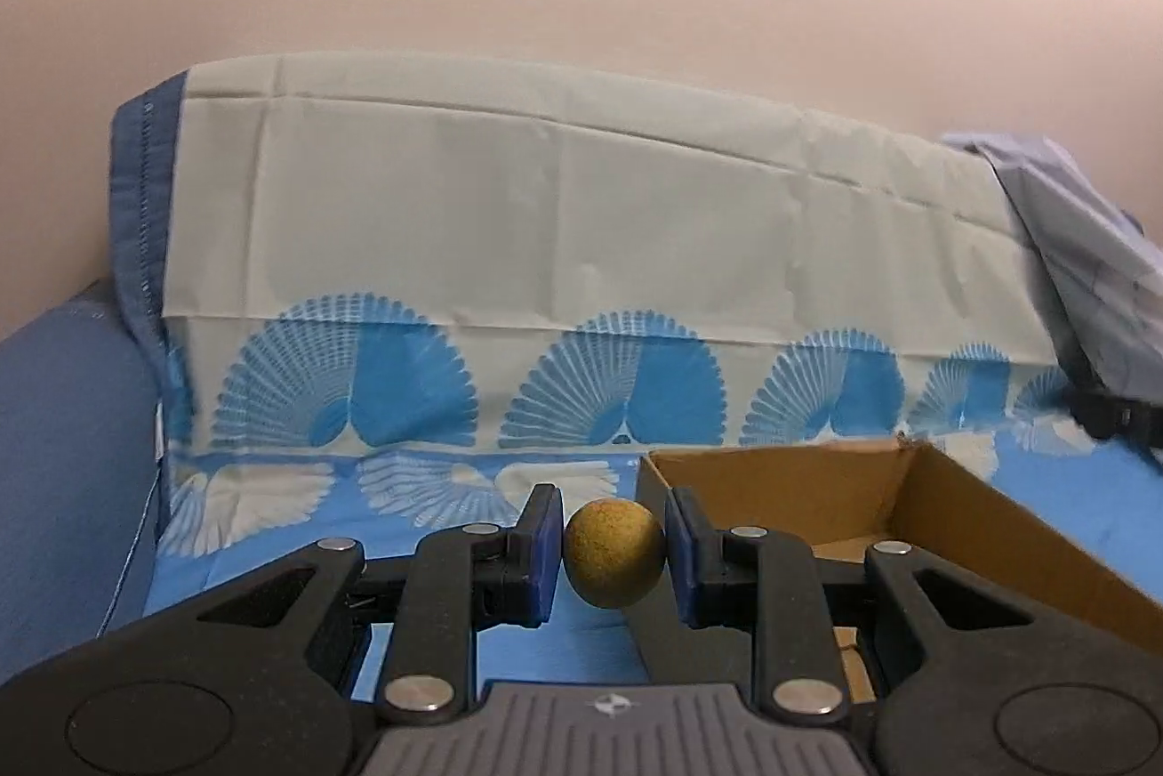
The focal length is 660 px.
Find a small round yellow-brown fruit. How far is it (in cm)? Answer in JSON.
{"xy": [613, 544], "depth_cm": 13.5}
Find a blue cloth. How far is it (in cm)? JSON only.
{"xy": [69, 503], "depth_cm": 30.8}
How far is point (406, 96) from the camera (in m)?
0.621
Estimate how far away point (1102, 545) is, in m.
0.624
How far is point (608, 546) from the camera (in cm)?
13.4
